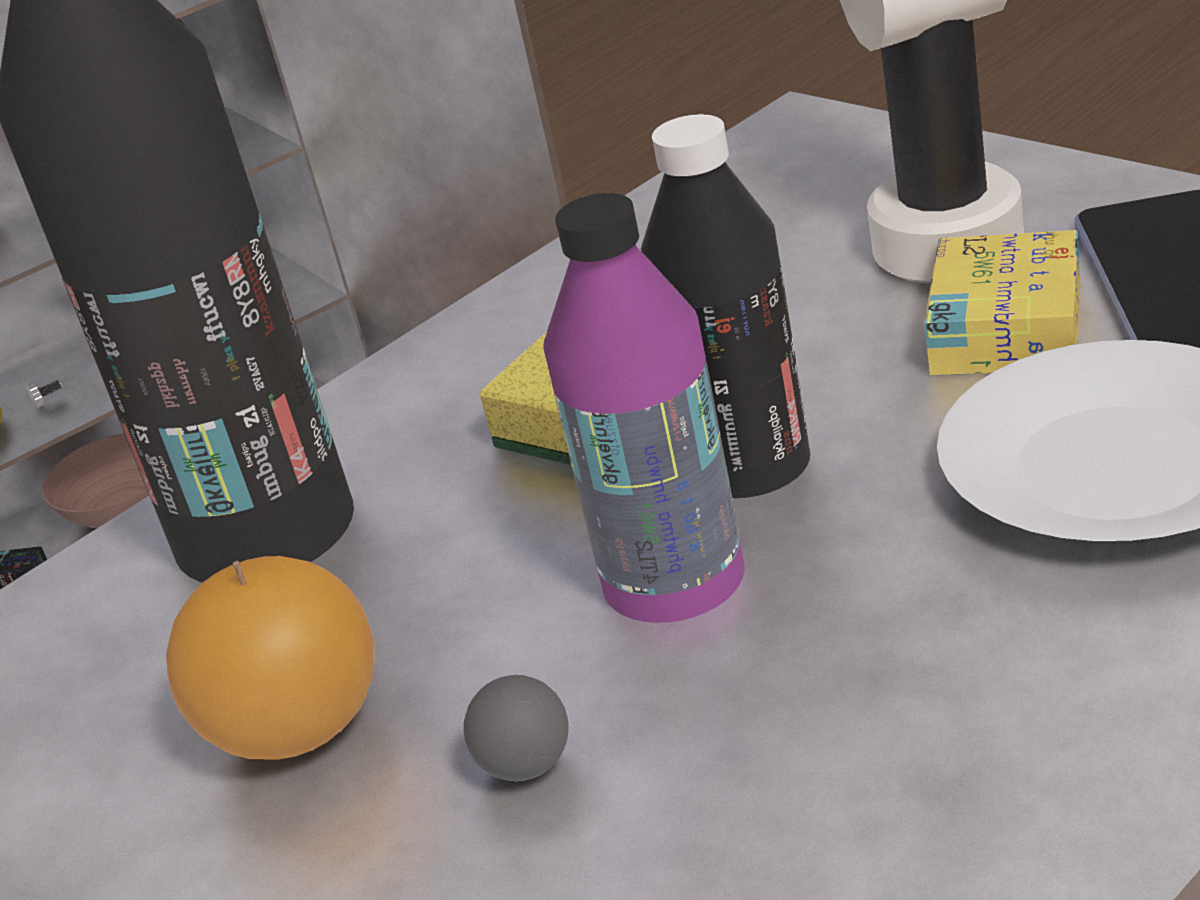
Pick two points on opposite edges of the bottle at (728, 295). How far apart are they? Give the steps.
Actual size ≈ 17.2 cm
Opposite edges: (665, 123), (795, 477)
Apparent size = sqrt((795 - 665)^2 + (477 - 123)^2) = 377 px
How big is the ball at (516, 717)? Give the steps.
Actual size ≈ 3.9 cm
Opposite edges: (516, 675), (516, 780)
Apparent size = 780 - 675 = 105 px
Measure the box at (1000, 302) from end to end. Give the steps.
Actual size ≈ 6.9 cm
Opposite edges: (927, 307), (1079, 298)
Apparent size = sqrt((1079 - 927)^2 + (307 - 298)^2) = 152 px
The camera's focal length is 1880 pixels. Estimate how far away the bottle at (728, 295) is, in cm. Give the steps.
Depth = focal length * actual size / apparent size = 1880 * 17.2 / 377 = 85.8 cm
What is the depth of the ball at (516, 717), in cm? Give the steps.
Depth = focal length * actual size / apparent size = 1880 * 3.9 / 105 = 69.8 cm
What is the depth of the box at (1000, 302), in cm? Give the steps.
Depth = focal length * actual size / apparent size = 1880 * 6.9 / 152 = 85.3 cm
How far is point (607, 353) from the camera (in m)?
0.711
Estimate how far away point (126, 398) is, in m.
0.813
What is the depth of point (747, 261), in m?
0.779
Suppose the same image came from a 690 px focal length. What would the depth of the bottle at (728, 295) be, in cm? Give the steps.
Depth = focal length * actual size / apparent size = 690 * 17.2 / 377 = 31.5 cm
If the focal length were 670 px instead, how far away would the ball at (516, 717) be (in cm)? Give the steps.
Depth = focal length * actual size / apparent size = 670 * 3.9 / 105 = 24.9 cm
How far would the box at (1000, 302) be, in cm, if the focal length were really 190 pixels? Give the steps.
Depth = focal length * actual size / apparent size = 190 * 6.9 / 152 = 8.6 cm
